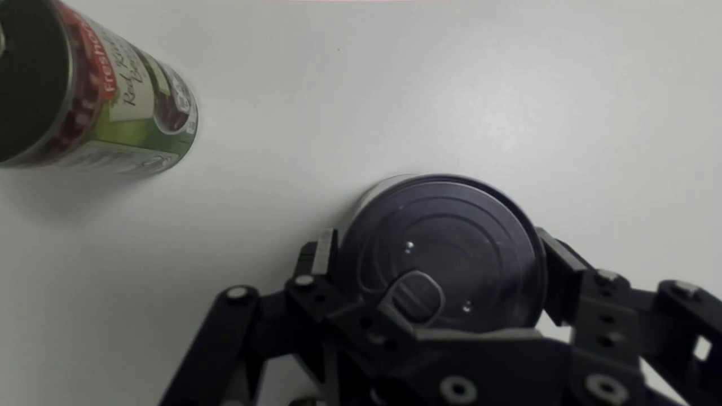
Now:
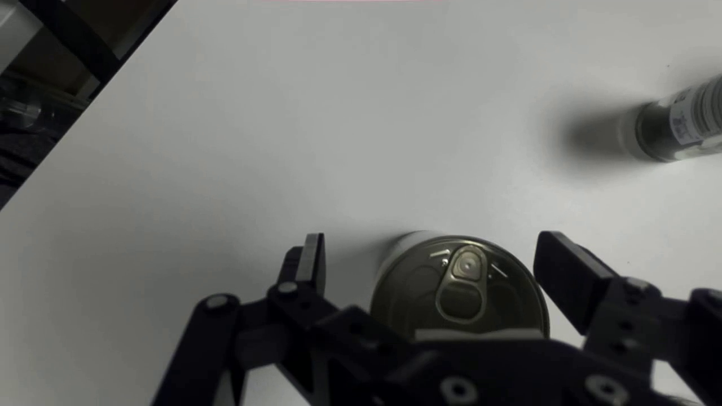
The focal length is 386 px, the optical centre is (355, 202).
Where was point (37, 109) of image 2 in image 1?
out of view
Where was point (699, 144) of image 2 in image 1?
out of view
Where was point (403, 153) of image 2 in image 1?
out of view
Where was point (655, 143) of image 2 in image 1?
out of view
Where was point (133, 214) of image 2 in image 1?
out of view
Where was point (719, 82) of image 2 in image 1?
out of view
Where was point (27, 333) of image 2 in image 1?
out of view
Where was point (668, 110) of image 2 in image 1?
out of view
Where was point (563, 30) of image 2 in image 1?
out of view
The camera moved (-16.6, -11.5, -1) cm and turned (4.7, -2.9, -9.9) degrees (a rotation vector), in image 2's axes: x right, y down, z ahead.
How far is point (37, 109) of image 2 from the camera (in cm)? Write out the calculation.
In image 1: out of view, so can't triangulate
Estimated depth ≈ 36.0 cm
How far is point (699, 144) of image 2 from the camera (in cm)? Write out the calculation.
In image 1: out of view, so can't triangulate
Estimated depth ≈ 21.8 cm
